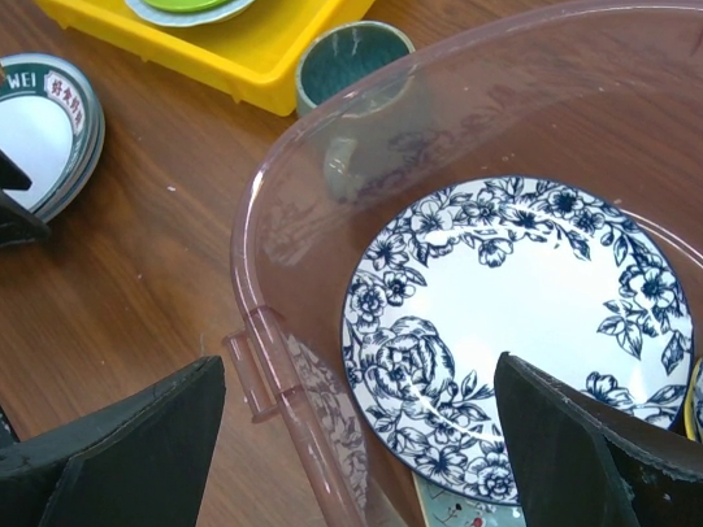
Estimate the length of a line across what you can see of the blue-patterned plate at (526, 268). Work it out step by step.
Real span ≈ 21.4 cm
Opposite edges: (360, 406), (660, 253)
Span in the image = √((660 - 360)² + (406 - 253)²) = 337 px
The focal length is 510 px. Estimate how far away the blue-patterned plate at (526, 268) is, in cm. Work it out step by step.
Distance from the camera = focal length × real span / span in the image = 510 × 21.4 / 337 = 32.4 cm
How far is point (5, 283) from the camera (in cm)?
46.2
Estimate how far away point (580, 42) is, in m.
0.28
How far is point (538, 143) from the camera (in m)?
0.34
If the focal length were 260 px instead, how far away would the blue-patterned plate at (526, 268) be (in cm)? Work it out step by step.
Distance from the camera = focal length × real span / span in the image = 260 × 21.4 / 337 = 16.5 cm
